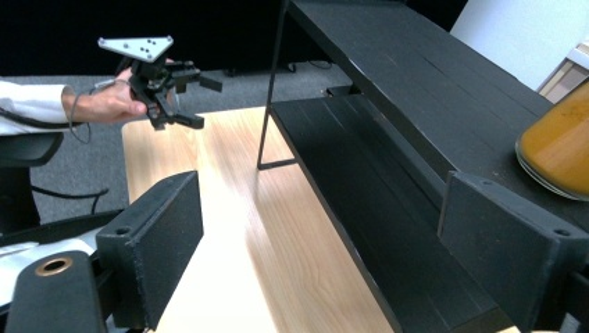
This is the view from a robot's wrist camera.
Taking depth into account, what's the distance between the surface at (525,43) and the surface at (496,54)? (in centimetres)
Around 16.1 centimetres
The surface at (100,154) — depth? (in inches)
Around 59.4 inches
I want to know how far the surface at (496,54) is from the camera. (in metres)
Around 1.848 metres
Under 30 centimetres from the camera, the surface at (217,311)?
No
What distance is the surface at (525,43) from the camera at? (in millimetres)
Around 1702 millimetres
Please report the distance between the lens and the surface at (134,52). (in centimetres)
Around 57.4 centimetres
